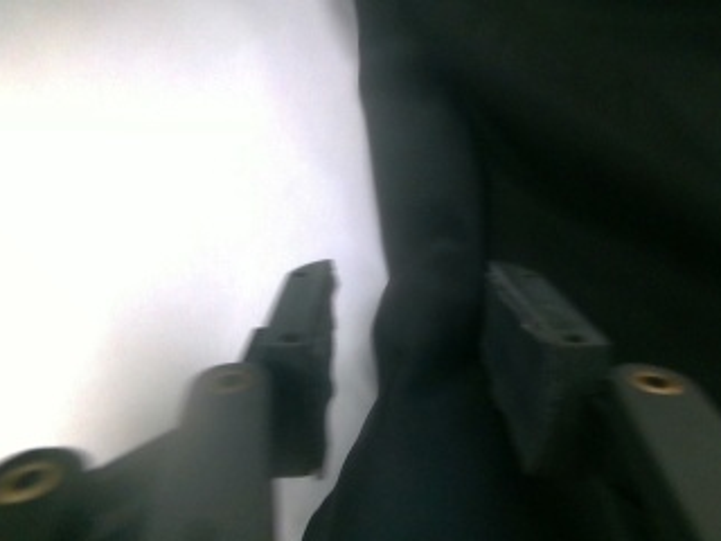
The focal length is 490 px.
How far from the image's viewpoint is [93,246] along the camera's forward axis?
0.15m

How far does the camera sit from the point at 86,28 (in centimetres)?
19.7

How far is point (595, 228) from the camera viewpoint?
15.5cm

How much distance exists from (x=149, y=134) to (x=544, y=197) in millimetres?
138

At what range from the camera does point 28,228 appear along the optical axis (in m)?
0.16

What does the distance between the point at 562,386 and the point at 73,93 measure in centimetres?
19.3

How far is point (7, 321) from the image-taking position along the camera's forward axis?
143 millimetres

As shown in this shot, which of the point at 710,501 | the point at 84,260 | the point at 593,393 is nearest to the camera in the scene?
the point at 710,501

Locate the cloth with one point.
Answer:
[431, 226]

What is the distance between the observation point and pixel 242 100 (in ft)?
0.59

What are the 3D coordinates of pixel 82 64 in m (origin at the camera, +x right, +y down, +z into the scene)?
(-0.106, -0.079, 0.187)

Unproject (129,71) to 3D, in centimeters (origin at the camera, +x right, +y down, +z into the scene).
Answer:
(-8.7, -7.6, 18.5)

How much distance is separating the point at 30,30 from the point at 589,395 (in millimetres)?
237

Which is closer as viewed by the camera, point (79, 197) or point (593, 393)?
point (593, 393)

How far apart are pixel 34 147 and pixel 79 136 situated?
15mm

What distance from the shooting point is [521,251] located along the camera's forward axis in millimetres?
159

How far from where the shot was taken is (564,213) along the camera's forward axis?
0.525 feet

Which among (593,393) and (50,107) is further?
(50,107)
